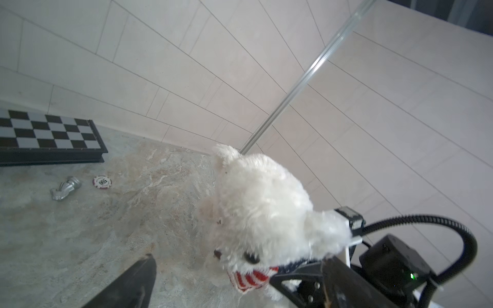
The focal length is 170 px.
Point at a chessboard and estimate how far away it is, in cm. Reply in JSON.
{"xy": [40, 138], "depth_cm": 37.7}
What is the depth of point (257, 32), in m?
0.612
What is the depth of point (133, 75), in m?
0.535
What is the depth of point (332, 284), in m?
0.082
